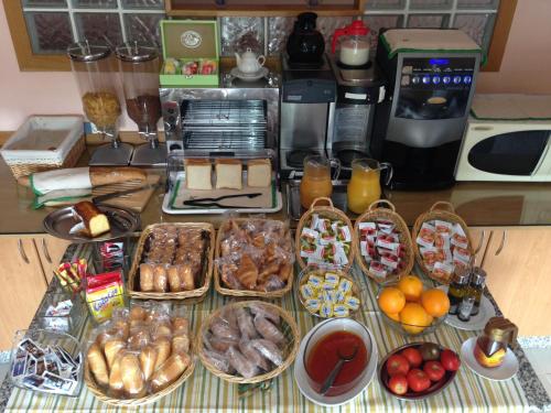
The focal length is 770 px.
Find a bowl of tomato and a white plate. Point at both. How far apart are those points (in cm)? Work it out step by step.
Bowl of tomato: at (418, 370), depth ≈ 223.7 cm
White plate: at (334, 399), depth ≈ 218.4 cm
Gap in the image plane ≈ 25.8 cm
Depth gap = 223.7 - 218.4 = 5.3 cm
Distance = sqrt(gap in the image plane^2 + depth gap^2) = sqrt(25.8^2 + 5.3^2) = 26.3 cm
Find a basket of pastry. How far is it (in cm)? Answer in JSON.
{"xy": [139, 356], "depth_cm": 220.2}
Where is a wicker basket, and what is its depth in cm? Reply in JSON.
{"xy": [134, 401], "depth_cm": 211.5}
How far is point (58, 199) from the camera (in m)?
2.945
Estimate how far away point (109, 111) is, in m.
3.161
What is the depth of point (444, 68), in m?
2.756
